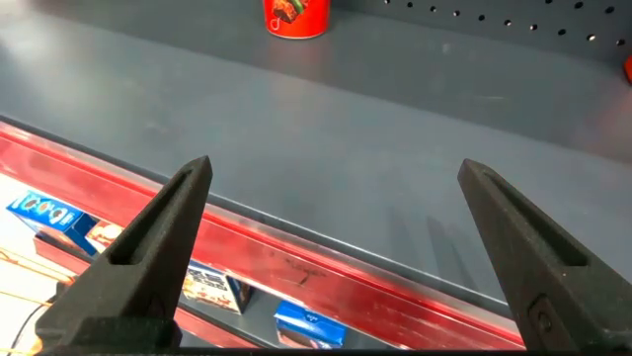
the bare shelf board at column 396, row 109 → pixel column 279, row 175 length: 104mm.
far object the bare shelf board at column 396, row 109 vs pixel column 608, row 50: Pixel column 608, row 50.
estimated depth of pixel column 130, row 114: 233mm.
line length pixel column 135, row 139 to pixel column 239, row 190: 85mm.
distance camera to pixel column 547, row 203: 195mm.
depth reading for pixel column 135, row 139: 219mm.
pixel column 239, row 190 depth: 198mm.
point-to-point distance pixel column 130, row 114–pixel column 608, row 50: 410mm.
